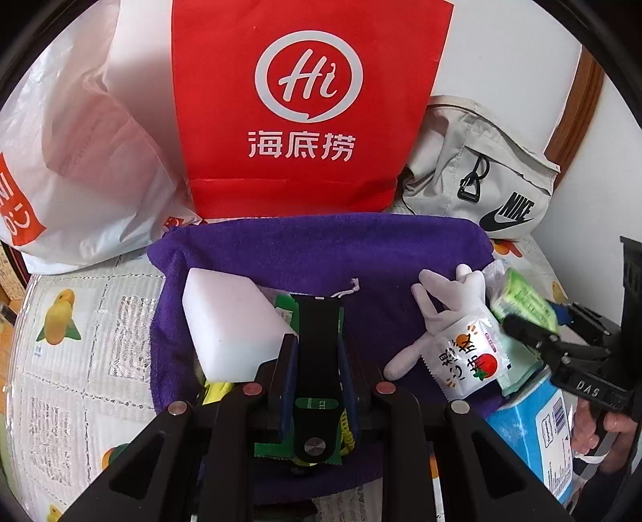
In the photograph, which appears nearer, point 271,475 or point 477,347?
point 271,475

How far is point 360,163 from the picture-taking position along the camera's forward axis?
21.9cm

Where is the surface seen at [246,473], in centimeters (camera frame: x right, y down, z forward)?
(-1.7, 4.8, 4.5)

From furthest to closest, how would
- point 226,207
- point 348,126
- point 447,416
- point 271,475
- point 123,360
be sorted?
point 226,207, point 348,126, point 123,360, point 271,475, point 447,416

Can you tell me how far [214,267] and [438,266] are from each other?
23.3 cm

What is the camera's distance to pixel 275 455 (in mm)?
98

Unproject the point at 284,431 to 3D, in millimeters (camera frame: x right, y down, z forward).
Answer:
(-10, 48, 67)

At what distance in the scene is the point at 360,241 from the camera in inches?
9.48

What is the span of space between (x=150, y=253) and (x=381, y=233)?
221 mm

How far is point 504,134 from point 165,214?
0.409 m

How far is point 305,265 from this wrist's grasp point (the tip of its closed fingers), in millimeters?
104

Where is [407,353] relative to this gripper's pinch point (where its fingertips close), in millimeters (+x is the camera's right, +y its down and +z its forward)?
(70, 23, 45)

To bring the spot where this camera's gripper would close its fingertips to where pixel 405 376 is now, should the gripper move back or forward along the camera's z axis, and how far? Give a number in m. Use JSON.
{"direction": "forward", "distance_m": 0.047}

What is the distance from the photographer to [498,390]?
0.492 ft

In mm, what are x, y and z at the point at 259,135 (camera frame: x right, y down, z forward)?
(-50, -124, 184)

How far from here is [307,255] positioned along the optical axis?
0.225 m

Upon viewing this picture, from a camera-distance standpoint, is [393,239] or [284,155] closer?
[284,155]

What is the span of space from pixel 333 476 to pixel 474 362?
0.133 metres

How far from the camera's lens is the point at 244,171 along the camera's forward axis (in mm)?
211

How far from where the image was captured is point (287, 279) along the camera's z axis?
214 millimetres

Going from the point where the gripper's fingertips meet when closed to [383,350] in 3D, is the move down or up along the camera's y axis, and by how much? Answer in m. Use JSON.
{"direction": "down", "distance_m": 0.023}

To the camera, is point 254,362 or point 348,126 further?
point 348,126

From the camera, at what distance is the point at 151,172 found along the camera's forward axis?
7.14 inches

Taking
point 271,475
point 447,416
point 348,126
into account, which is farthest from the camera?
point 348,126

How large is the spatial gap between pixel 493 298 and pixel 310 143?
0.210m

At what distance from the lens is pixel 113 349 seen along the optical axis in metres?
0.150
